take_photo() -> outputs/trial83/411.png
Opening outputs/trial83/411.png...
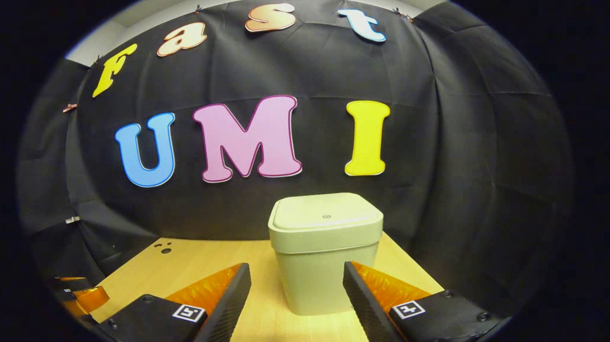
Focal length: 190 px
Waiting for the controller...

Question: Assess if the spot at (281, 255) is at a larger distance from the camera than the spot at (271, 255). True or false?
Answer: false

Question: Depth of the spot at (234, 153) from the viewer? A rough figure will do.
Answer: approx. 60 cm

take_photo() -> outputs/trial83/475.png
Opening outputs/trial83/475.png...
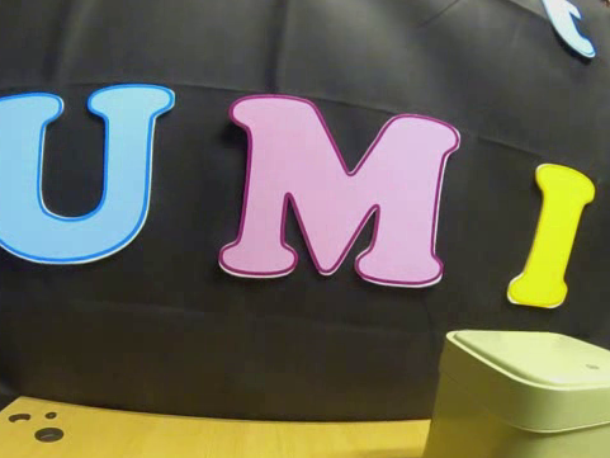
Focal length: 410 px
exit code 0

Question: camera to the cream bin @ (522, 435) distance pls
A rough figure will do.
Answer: approx. 27 cm

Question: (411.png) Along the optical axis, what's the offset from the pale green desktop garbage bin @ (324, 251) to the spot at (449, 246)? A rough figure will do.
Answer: approx. 29 cm

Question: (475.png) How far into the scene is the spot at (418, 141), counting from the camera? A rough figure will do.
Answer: approx. 65 cm

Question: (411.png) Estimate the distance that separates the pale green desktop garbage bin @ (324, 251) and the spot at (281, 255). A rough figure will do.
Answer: approx. 7 cm

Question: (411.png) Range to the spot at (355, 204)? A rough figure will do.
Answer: approx. 36 cm

